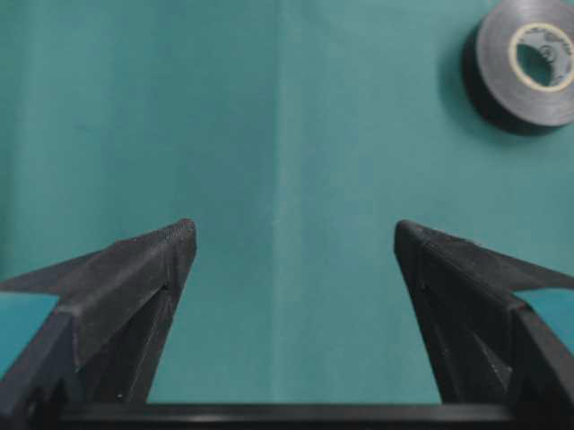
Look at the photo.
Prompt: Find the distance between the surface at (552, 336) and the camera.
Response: 87 mm.

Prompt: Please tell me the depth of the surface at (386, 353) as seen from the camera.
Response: 257 mm.

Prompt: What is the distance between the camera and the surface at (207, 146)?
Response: 263 mm.

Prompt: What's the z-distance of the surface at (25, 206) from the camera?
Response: 245 mm.

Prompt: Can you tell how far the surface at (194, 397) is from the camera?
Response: 241 mm.

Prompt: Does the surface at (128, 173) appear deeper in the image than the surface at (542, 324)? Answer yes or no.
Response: Yes.

